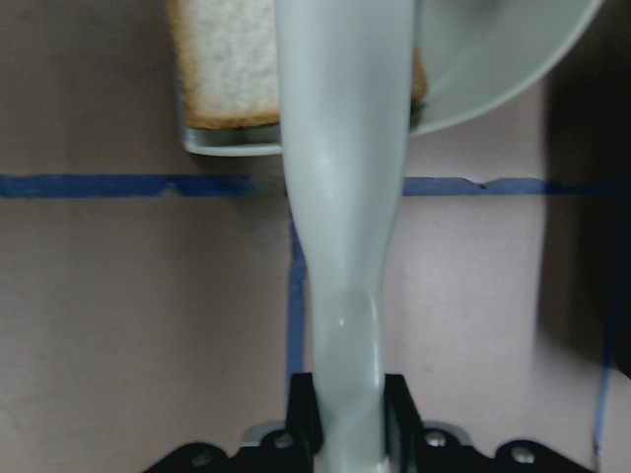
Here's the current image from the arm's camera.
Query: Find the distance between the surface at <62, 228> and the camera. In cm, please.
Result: It's 19.3 centimetres away.
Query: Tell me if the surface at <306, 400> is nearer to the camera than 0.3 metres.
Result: yep
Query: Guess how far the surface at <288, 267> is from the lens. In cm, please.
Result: 23.2 centimetres, roughly.
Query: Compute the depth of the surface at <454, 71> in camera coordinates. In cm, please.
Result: 21.8 centimetres, roughly.
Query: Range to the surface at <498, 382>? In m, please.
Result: 0.295 metres.
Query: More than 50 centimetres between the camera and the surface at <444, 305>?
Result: nope
